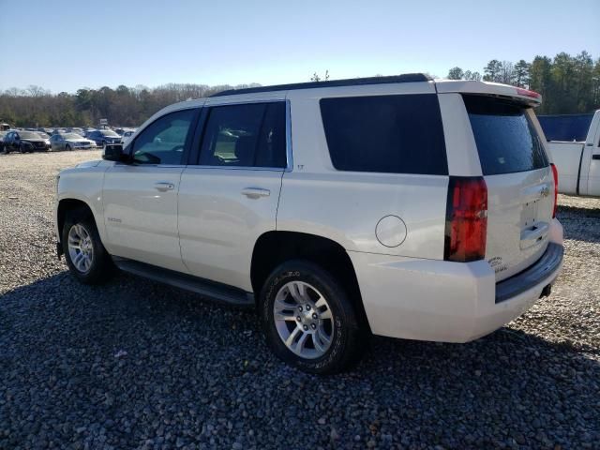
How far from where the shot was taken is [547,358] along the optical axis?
336 centimetres

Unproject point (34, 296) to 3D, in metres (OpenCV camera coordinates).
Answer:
(-2.77, 0.75, 4.77)

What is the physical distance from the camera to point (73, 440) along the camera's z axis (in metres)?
2.61

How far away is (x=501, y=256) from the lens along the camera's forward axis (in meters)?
2.75

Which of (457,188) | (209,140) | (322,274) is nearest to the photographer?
(457,188)

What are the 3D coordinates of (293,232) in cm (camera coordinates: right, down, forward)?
(-4, 5, 312)

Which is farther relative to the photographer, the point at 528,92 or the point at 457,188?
the point at 528,92

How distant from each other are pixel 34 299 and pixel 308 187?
3.40 meters

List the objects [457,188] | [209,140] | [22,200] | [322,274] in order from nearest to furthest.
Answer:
[457,188] < [322,274] < [209,140] < [22,200]

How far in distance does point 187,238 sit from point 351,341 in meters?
1.65

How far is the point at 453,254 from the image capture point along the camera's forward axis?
254cm

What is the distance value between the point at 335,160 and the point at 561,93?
6789 cm

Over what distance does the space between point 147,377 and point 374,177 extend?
209 cm

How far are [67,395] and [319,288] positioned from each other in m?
1.81

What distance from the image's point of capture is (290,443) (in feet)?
8.38

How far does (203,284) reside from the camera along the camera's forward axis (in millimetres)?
3838

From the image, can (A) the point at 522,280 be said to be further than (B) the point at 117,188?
No

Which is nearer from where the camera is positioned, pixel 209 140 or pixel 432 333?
pixel 432 333

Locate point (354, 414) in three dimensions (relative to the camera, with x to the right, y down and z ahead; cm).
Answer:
(33, 115, 277)

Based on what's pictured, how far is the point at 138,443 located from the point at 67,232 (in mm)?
3254

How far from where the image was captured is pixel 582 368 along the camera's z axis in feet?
10.5

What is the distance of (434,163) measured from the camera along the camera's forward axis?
2646mm

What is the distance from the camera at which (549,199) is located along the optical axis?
11.2ft
